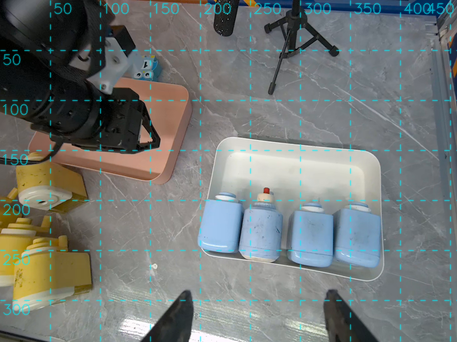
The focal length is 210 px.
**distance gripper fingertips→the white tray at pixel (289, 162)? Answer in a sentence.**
The straight-line distance between the gripper tips and the white tray at pixel (289, 162) is 310 millimetres.

